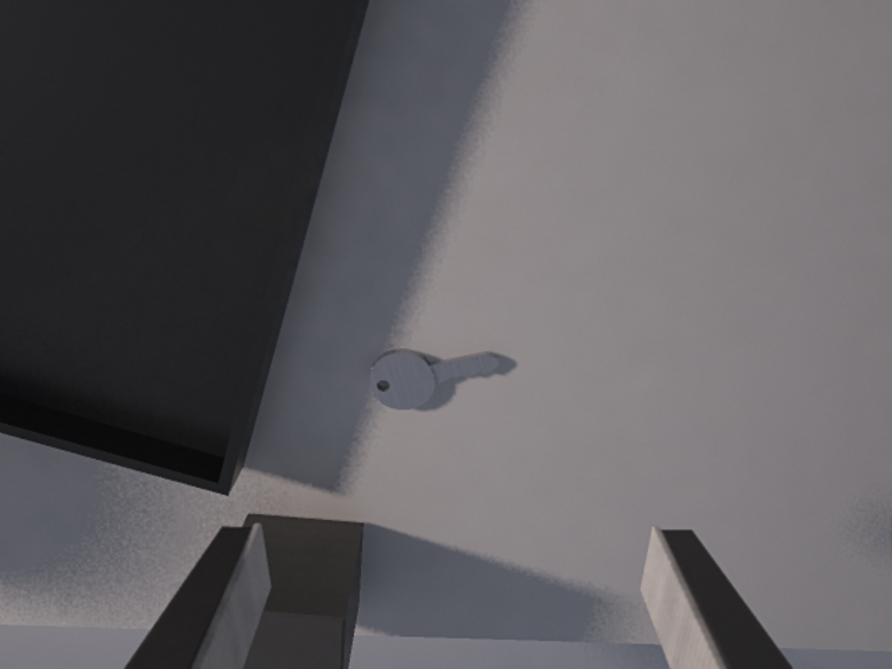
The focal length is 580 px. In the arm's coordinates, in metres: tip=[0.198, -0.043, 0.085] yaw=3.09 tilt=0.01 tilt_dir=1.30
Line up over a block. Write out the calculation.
Block: at (308, 593)
Spot straight below the gripper: (453, 369)
Offset right in the picture ≈ -0.044 m
Offset up in the picture ≈ -0.061 m
Picture right, in the arm's axes = (cos(yaw), sin(yaw)) = (cos(3.09), sin(3.09)) = (-0.999, 0.052)
Picture up, in the arm's axes = (-sin(yaw), cos(yaw)) = (-0.052, -0.999)
Move = offset right × picture right + offset up × picture up = -0.044 × (-0.999, 0.052) + (-0.061) × (-0.052, -0.999) = (0.047, 0.059) m
Target = tip + move = (0.198, -0.043) + (0.047, 0.059) = (0.245, 0.016) m
Length of the move = √(0.047² + 0.059²) = 0.075 m
Lined up already (within 0.02 m)? 0.075 ≥ 0.02, so no
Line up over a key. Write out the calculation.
Key: at (420, 375)
Spot straight below the gripper: (453, 369)
Offset right in the picture ≈ -0.011 m
Offset up in the picture ≈ -0.003 m
Picture right, in the arm's axes = (cos(yaw), sin(yaw)) = (cos(3.09), sin(3.09)) = (-0.999, 0.052)
Picture up, in the arm's axes = (-sin(yaw), cos(yaw)) = (-0.052, -0.999)
Move = offset right × picture right + offset up × picture up = -0.011 × (-0.999, 0.052) + (-0.003) × (-0.052, -0.999) = (0.011, 0.002) m
Target = tip + move = (0.198, -0.043) + (0.011, 0.002) = (0.209, -0.041) m
Length of the move = √(0.011² + 0.002²) = 0.011 m
Lined up already (within 0.02 m)? 0.011 < 0.02, so yes
